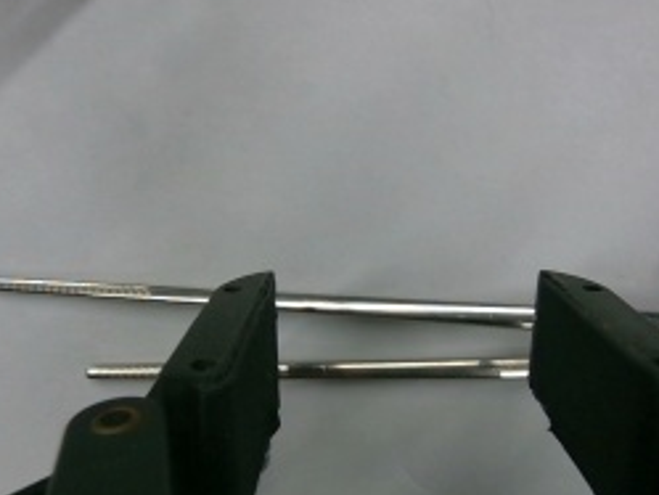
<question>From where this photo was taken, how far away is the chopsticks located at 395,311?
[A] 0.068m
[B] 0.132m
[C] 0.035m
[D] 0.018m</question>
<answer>[B]</answer>
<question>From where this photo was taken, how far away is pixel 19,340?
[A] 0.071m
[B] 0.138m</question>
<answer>[B]</answer>
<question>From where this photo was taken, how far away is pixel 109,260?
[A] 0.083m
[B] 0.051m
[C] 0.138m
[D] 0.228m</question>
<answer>[C]</answer>
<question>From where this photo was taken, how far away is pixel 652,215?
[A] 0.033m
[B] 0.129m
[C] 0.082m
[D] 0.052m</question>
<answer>[B]</answer>
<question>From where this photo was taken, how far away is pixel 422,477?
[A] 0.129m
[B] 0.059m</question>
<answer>[A]</answer>
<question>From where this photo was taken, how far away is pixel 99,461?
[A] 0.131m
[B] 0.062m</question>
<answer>[B]</answer>
